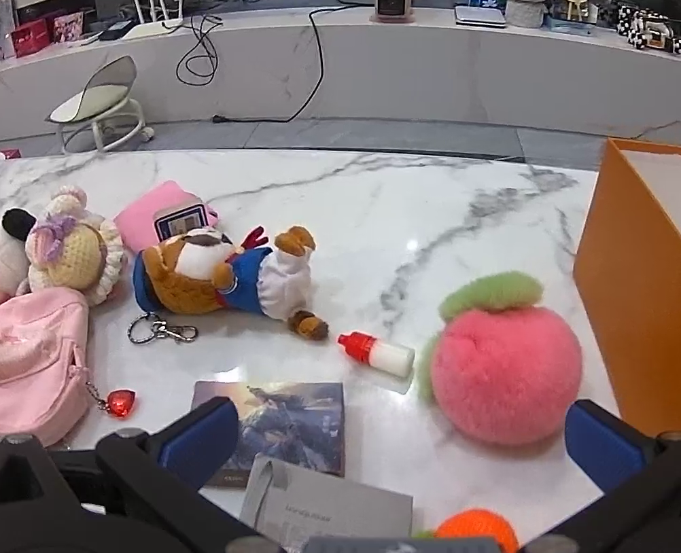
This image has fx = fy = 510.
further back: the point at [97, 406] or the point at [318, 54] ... The point at [318, 54].
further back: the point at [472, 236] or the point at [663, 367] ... The point at [472, 236].
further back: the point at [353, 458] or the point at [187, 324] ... The point at [187, 324].
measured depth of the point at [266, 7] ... 157.4 cm.
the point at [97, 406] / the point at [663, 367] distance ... 34.4 cm.
